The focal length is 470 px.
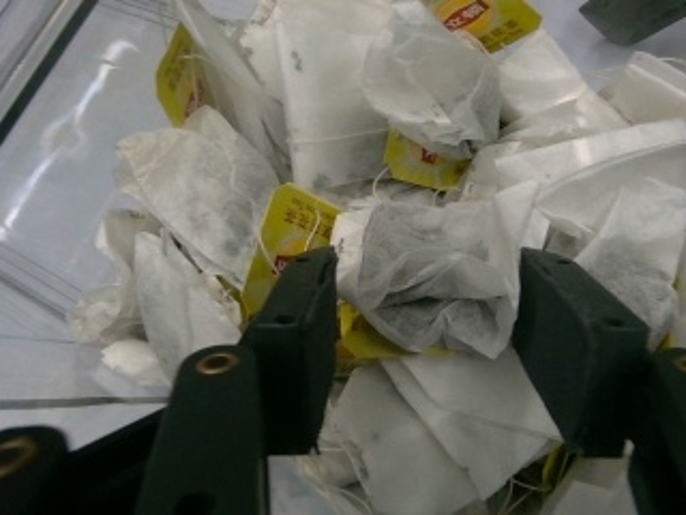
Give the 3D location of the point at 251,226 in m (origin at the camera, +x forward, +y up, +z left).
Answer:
(0.121, 0.008, 0.023)

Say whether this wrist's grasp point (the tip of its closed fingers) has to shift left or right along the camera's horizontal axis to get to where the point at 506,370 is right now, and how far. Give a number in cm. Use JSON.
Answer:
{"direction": "right", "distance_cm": 1.9}

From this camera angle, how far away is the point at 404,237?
0.101 meters

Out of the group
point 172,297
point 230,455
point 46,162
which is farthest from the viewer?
point 46,162

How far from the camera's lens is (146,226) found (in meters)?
0.140

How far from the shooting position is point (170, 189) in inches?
4.89

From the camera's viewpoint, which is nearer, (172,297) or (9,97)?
(172,297)

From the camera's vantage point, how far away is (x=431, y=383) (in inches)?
4.18

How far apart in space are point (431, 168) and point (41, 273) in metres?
0.183

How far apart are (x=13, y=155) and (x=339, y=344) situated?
0.218 metres

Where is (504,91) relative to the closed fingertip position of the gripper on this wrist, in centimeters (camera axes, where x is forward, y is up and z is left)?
(1.3, 5.4, -2.6)

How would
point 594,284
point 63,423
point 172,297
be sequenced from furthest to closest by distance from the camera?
point 63,423 → point 172,297 → point 594,284

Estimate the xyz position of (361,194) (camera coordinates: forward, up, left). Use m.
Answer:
(0.129, 0.017, -0.005)

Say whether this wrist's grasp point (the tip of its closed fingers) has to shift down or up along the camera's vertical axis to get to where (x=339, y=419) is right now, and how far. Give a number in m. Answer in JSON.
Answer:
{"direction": "down", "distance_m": 0.030}

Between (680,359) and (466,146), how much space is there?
0.071 m

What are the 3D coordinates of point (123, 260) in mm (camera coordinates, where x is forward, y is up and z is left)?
(134, -1, 61)

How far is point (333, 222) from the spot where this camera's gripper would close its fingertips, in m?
0.029

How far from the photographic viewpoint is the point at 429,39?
9.4 centimetres

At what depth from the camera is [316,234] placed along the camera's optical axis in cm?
12.0

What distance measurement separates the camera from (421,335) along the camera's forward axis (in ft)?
0.335

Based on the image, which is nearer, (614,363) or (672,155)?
(614,363)

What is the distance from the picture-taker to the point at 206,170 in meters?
0.127

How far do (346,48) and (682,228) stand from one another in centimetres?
9.1

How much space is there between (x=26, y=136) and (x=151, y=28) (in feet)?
0.266

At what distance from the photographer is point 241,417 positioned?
57 mm

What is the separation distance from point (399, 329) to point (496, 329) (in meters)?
0.022

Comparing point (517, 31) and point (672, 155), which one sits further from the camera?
point (517, 31)
